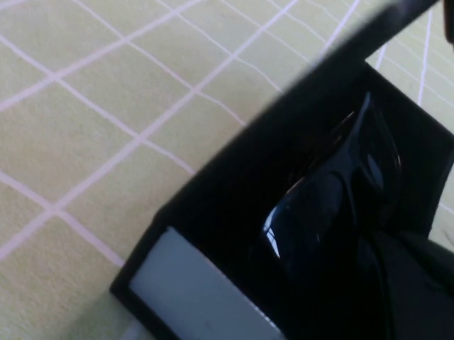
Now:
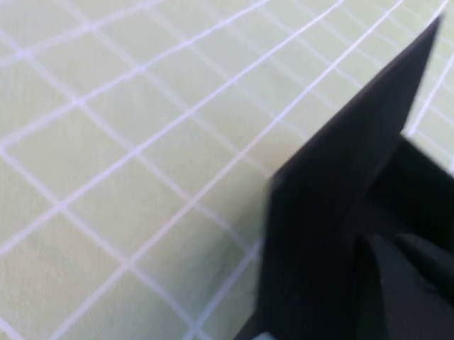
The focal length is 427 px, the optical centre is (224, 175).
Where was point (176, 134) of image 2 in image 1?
[111, 61]
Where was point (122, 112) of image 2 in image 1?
[35, 32]
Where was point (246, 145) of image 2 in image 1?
[200, 80]
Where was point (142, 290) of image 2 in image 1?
[77, 248]
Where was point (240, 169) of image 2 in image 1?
[196, 105]
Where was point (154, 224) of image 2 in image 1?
[90, 165]
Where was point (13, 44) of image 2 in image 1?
out of view
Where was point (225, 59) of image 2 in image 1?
out of view
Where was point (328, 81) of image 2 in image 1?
[282, 24]
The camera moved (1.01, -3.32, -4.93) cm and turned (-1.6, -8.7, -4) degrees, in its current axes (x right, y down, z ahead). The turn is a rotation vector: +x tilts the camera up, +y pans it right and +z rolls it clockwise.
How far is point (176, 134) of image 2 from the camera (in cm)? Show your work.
Match in image 1: (111, 61)
Lens distortion: small
With the camera's turn undone = (111, 61) rotated by (1.6, 8.7, 4) degrees = (186, 46)
Parallax in y = 46 - 134 = -88 px
Pixels from centre = 46 - 175 = -129 px
Depth = (focal length * move down - pixels from centre * move ahead) / parallax = (427 * (-3.32) - (-129) * (-4.93)) / (-88) = (-1417.64 - 635.97) / (-88) = -2053.61 / (-88) = 23.3 cm
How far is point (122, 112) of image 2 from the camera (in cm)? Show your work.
Match in image 1: (35, 32)
Lens distortion: small
With the camera's turn undone = (35, 32) rotated by (1.6, 8.7, 4) degrees = (117, 16)
Parallax in y = 16 - 112 = -96 px
Pixels from centre = 16 - 175 = -159 px
Depth = (focal length * move down - pixels from centre * move ahead) / parallax = (427 * (-3.32) - (-159) * (-4.93)) / (-96) = (-1417.64 - 783.87) / (-96) = -2201.51 / (-96) = 22.9 cm
